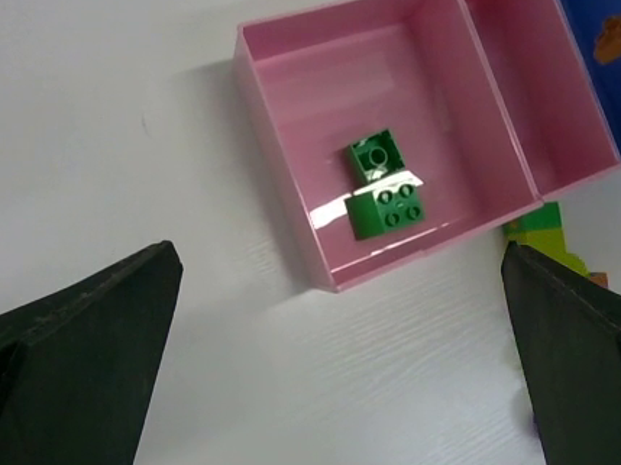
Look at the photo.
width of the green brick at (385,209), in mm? 31 mm
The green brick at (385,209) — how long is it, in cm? 4.9 cm
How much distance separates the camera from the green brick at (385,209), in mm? 393 mm
